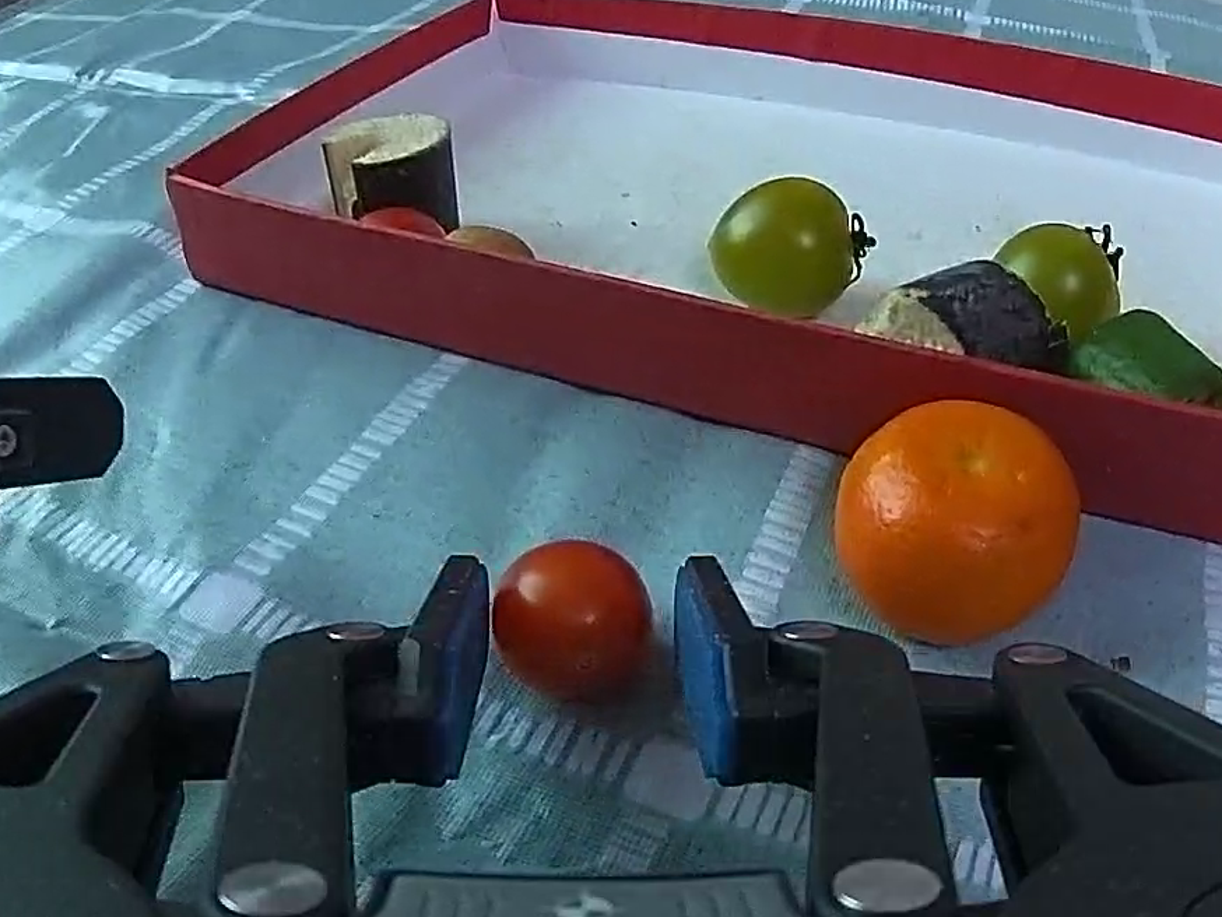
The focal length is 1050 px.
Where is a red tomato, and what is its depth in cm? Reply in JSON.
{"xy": [573, 621], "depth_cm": 16.0}
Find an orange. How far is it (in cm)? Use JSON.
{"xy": [954, 508], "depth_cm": 16.3}
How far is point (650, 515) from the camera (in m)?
0.206
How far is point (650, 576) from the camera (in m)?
0.192
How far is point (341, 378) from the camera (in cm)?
24.7
